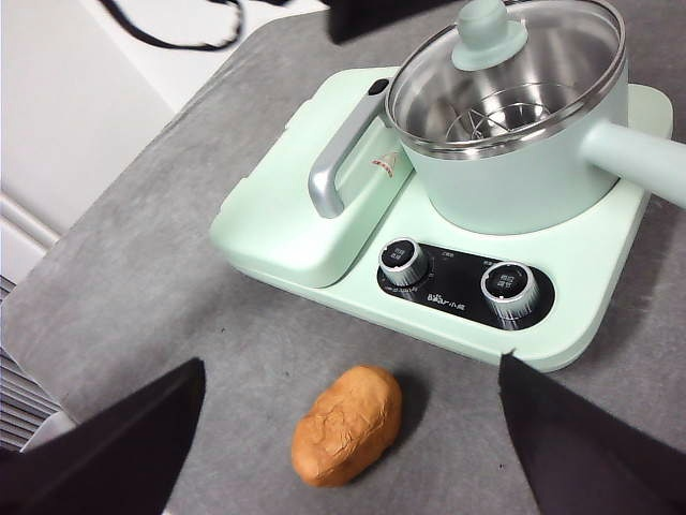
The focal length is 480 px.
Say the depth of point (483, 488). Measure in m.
0.313

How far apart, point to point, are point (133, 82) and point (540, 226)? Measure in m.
1.554

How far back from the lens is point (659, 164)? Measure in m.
0.260

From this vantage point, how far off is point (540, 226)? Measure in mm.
342

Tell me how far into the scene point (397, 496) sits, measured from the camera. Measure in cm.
33.5

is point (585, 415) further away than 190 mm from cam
no

